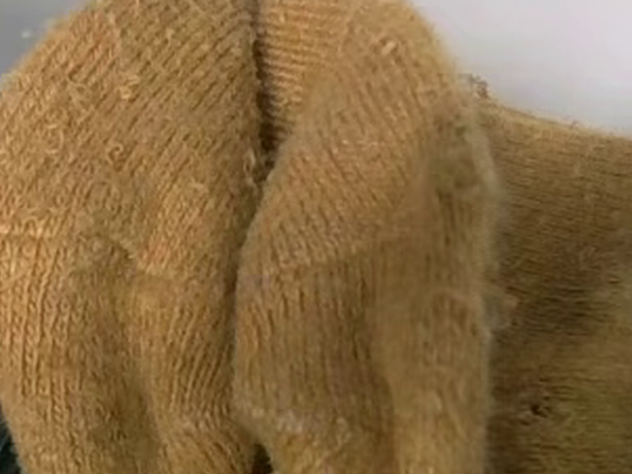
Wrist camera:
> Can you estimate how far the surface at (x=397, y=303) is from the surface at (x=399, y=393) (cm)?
0.7cm
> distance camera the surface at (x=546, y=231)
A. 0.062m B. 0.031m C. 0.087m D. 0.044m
C
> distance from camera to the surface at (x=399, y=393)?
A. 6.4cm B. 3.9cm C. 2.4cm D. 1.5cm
A
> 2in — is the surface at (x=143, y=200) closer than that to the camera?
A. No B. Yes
A
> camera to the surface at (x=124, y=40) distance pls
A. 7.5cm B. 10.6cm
A
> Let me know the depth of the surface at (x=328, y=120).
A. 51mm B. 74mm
B
